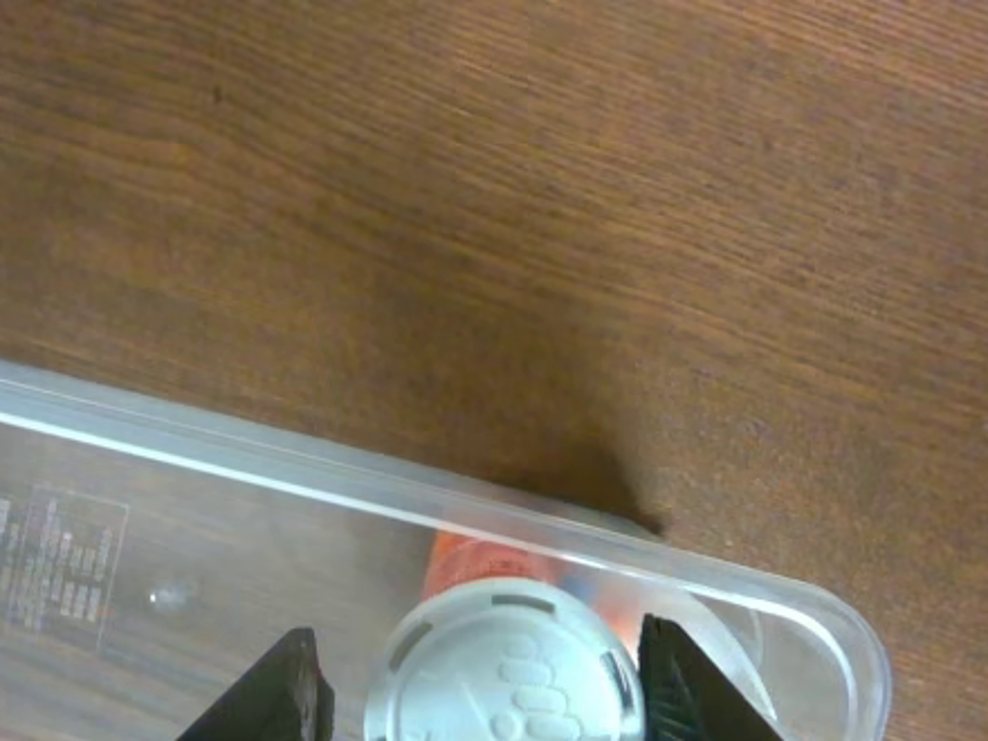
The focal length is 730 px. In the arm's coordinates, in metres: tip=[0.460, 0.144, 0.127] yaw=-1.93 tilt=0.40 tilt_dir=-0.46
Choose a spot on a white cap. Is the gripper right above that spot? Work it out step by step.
White cap: pixel (504, 708)
Where the gripper would land: (447, 669)
Offset right in the image ~ 0.006 m
Offset up in the image ~ -0.001 m
Image right, in the arm's axes = (cos(yaw), sin(yaw)) = (cos(-1.93), sin(-1.93)) = (-0.352, -0.936)
Image up, in the arm's axes = (-sin(yaw), cos(yaw)) = (0.936, -0.352)
Move = offset right * image right + offset up * image up = 0.006 * (-0.352, -0.936) + (-0.001) * (0.936, -0.352) = (-0.003, -0.005) m
New position = tip + move = (0.460, 0.144) + (-0.003, -0.005) = (0.457, 0.139) m
Distance to move = sqrt((-0.003)**2 + (-0.005)**2) = 0.006 m
Lined up (within 0.02 m)? 0.006 < 0.02, so yes
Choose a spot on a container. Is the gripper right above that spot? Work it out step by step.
Container: pixel (39, 542)
Where the gripper would land: (447, 669)
Offset right in the image ~ -0.124 m
Offset up in the image ~ -0.014 m (as if seen from straight overhead; perspective puts the point's pixel above the landing spot)
Image right, in the arm's axes = (cos(yaw), sin(yaw)) = (cos(-1.93), sin(-1.93)) = (-0.352, -0.936)
Image up, in the arm's axes = (-sin(yaw), cos(yaw)) = (0.936, -0.352)
Move = offset right * image right + offset up * image up = -0.124 * (-0.352, -0.936) + (-0.014) * (0.936, -0.352) = (0.031, 0.121) m
New position = tip + move = (0.460, 0.144) + (0.031, 0.121) = (0.491, 0.265) m
Distance to move = sqrt(0.031**2 + 0.121**2) = 0.125 m
Lined up (within 0.02 m)? 0.125 >= 0.02, so no
